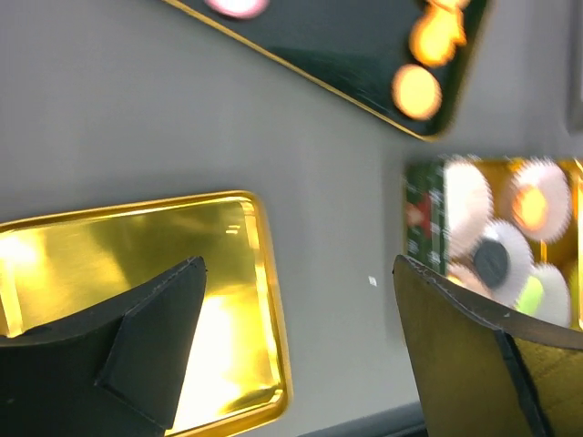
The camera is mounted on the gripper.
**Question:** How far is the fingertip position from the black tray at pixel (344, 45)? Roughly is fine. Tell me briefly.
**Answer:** About 0.22 m from the black tray.

